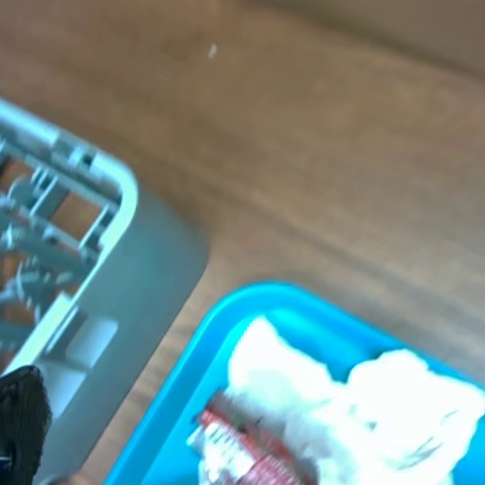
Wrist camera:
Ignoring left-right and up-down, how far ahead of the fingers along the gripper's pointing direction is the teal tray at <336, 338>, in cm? 16.9 cm
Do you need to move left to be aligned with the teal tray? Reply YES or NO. NO
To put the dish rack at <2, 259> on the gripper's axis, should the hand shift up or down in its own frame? Down
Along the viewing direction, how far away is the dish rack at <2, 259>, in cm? 35.9 cm
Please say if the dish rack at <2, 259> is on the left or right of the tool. Left
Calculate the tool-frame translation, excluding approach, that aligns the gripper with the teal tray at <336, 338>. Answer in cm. Right 4.0 cm; down 12.0 cm
